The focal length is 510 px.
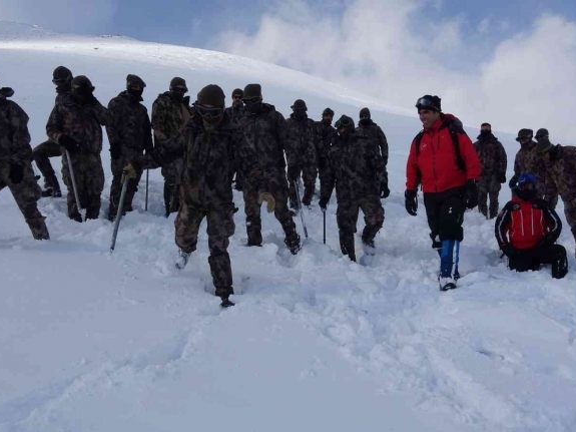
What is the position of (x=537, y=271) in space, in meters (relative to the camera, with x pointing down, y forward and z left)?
(0.65, 5.98, -2.96)

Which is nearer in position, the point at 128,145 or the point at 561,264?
the point at 561,264

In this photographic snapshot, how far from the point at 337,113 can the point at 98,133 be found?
2401 centimetres

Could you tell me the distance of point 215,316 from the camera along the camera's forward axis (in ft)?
14.2

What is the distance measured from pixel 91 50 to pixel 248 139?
4049 cm

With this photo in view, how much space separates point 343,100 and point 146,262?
108 ft

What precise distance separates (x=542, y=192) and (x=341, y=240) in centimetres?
382

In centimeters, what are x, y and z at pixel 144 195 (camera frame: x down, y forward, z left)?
(-35, 917, 253)

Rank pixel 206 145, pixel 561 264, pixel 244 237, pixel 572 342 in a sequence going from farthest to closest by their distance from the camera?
1. pixel 244 237
2. pixel 561 264
3. pixel 206 145
4. pixel 572 342

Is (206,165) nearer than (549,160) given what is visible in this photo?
Yes

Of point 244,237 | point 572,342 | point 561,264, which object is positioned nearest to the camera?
point 572,342

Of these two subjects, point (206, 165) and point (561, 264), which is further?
point (561, 264)

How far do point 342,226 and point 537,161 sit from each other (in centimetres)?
387

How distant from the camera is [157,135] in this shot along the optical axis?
700 cm

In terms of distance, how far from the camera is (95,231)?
21.1ft

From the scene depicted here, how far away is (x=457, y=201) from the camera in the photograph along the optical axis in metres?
5.45

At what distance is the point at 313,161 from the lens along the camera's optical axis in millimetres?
9068

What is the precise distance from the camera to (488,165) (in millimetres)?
10575

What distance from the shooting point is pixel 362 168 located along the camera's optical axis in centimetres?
693

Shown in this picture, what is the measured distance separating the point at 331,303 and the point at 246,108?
322 cm

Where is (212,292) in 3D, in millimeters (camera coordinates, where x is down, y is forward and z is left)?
(758, 5144, 747)

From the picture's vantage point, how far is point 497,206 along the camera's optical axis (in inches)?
425

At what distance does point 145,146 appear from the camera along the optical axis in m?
7.53
